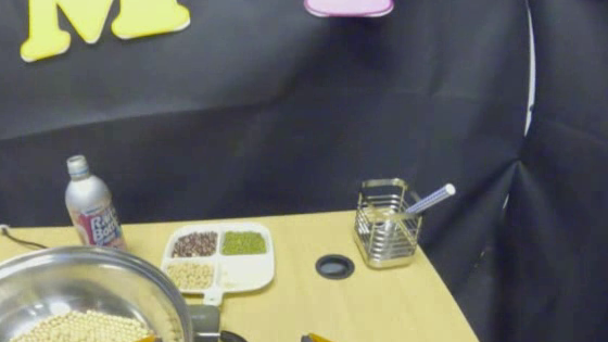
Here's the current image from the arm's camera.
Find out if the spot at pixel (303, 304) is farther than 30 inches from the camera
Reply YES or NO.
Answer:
NO
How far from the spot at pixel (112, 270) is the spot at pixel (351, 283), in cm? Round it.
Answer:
Roughly 29 centimeters in a straight line.
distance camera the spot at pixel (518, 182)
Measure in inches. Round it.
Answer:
Around 29 inches.
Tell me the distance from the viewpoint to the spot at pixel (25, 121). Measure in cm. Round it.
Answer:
About 53 centimeters from the camera.
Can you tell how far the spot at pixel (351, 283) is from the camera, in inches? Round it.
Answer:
It's about 17 inches away.
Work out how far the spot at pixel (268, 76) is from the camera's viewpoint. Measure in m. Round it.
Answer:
Maybe 0.61 meters.
